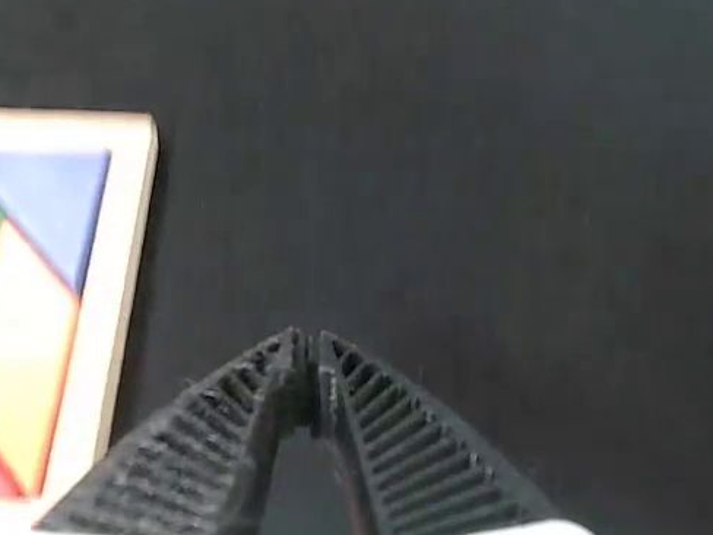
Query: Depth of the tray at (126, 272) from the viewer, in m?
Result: About 0.181 metres from the camera.
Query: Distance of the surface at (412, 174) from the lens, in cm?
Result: The depth is 19.4 centimetres.
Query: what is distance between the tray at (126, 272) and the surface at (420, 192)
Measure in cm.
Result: Estimated: 8.5 centimetres.
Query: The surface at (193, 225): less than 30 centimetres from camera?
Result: yes
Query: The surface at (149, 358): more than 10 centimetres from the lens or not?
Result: yes
